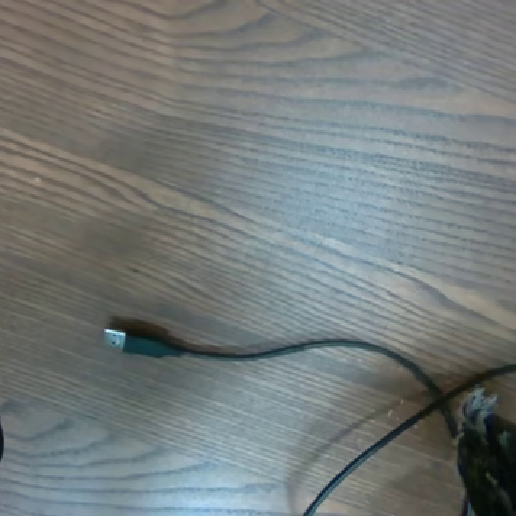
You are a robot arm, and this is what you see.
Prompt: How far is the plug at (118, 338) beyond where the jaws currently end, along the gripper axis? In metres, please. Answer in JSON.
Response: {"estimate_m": 0.170}

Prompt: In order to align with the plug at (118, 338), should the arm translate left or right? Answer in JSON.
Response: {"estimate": "left"}

